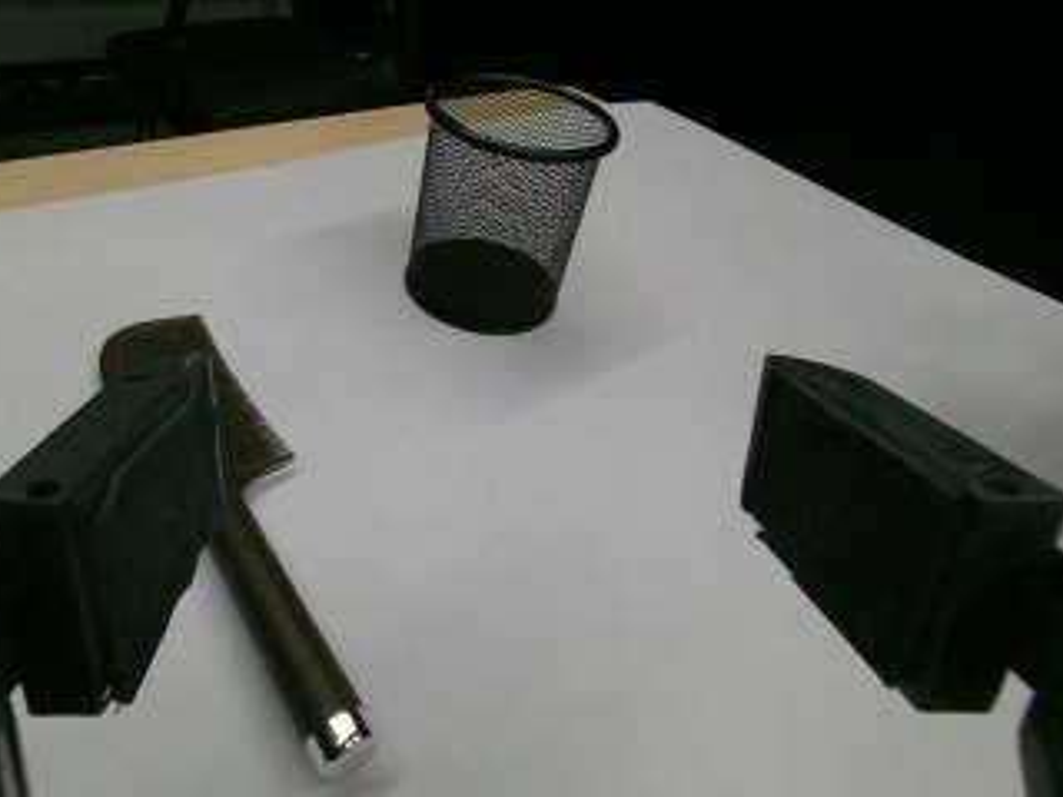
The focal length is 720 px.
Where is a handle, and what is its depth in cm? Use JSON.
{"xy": [307, 675], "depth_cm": 20.4}
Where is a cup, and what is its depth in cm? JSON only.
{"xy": [503, 257], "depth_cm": 33.9}
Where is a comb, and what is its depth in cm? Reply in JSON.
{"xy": [254, 456], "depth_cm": 27.5}
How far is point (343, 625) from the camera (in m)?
0.237
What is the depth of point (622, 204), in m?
0.502
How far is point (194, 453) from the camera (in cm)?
9.6
